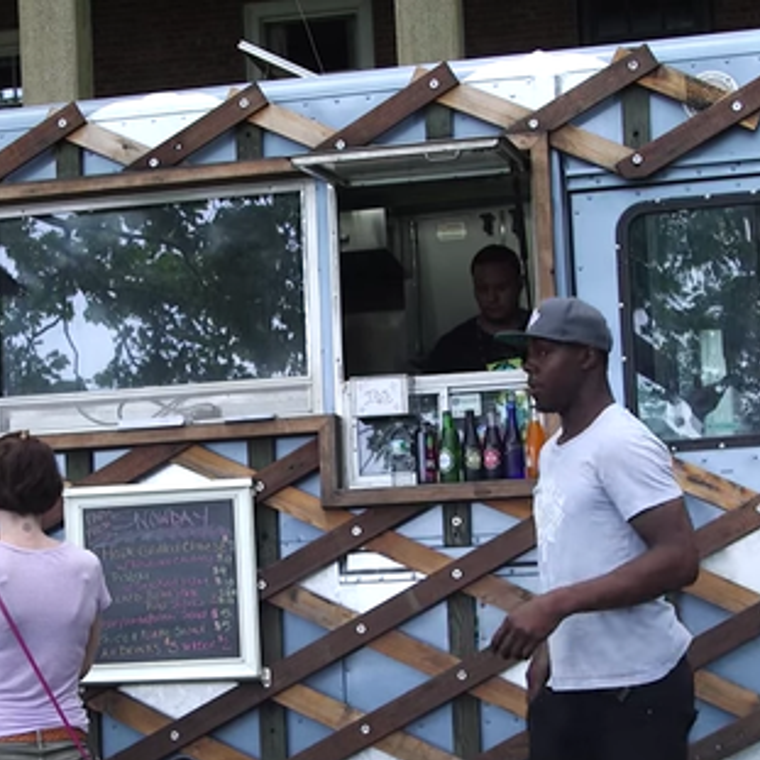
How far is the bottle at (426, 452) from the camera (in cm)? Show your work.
Edge pixels: (425, 422), (427, 484)
True span ~ 22.1 cm
Span in pixels = sqrt((427 - 425)**2 + (484 - 422)**2) = 62 px
Focal length ~ 1850 px
Depth = focal length * true span / span in pixels = 1850 * 22.1 / 62 = 659.4 cm
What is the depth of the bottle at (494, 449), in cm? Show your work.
Edge pixels: (490, 411), (494, 479)
True span ~ 24.1 cm
Span in pixels = sqrt((494 - 490)**2 + (479 - 411)**2) = 68 px
Depth = focal length * true span / span in pixels = 1850 * 24.1 / 68 = 655.7 cm
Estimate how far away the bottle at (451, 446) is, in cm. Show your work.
Edge pixels: (448, 410), (451, 482)
True span ~ 25.7 cm
Span in pixels = sqrt((451 - 448)**2 + (482 - 410)**2) = 72 px
Depth = focal length * true span / span in pixels = 1850 * 25.7 / 72 = 660.3 cm
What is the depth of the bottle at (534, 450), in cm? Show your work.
Edge pixels: (537, 414), (533, 479)
True span ~ 22.9 cm
Span in pixels = sqrt((537 - 533)**2 + (479 - 414)**2) = 65 px
Depth = focal length * true span / span in pixels = 1850 * 22.9 / 65 = 651.8 cm
